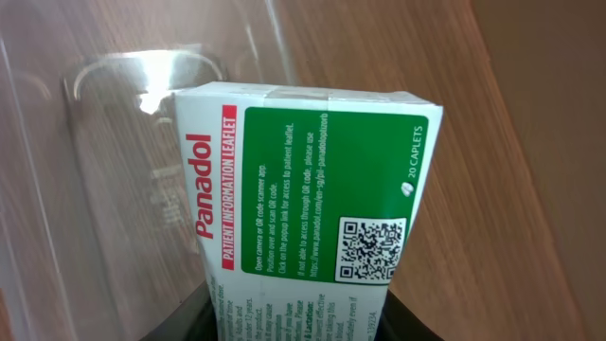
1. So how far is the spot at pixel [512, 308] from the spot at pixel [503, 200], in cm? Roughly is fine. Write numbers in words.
twelve centimetres
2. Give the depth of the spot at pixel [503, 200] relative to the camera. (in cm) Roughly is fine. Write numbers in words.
thirty-five centimetres
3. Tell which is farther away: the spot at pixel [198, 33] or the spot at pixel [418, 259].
the spot at pixel [418, 259]
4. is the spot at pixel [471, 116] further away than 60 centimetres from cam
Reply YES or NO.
NO
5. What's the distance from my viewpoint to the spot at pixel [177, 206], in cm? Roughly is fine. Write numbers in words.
twenty-two centimetres
